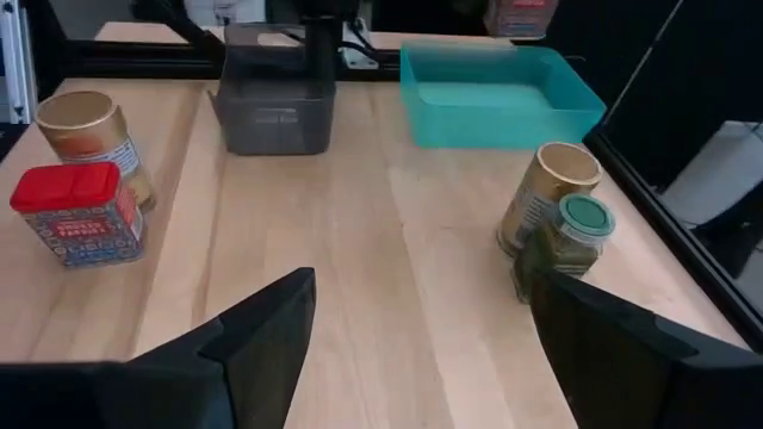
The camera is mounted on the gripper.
1. In the eye-in-hand camera, how far vertically is the grey bin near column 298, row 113 from the gripper's approach line? No need to be exact.
Up: 13mm
2. Is the red blocky spice tin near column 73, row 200 on the left or right of the gripper as seen in the photo?
Left
3. how far to the green lid from the fingertips
No need to be exact.
About 241mm
4. Tell me the sideways offset of the green-lidded spice jar near column 563, row 248 relative to the end effector. No need to be exact.
Right: 132mm
5. Is the grey bin on the gripper's right or left side?
Left
6. Camera-to-green-lidded spice jar near column 563, row 248 range? No need to be exact.
About 305mm
